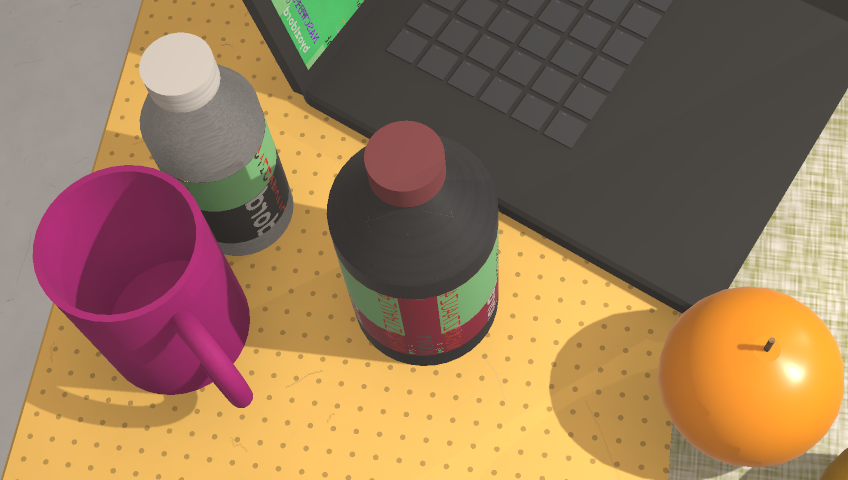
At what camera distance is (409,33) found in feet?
1.989

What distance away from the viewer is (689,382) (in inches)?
18.63

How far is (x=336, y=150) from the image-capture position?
0.595 metres

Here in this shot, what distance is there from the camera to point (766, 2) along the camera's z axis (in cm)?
60.2

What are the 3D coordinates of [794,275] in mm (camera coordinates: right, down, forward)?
(176, 17, 551)

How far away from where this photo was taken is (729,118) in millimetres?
575

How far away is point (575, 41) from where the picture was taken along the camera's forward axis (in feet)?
1.966

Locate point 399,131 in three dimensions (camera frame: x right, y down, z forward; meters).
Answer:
(-0.009, -0.041, 0.435)

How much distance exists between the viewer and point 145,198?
508 millimetres

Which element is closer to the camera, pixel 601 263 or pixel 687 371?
pixel 687 371

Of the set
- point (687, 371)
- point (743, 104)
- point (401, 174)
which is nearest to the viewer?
point (401, 174)

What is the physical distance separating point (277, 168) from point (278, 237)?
47 millimetres

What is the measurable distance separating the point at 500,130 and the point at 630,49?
0.266 ft

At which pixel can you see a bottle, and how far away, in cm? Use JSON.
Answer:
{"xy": [214, 143], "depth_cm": 48.5}

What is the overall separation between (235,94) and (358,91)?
11.7cm

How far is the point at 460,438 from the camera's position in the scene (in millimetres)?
528

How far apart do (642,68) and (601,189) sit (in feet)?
0.239
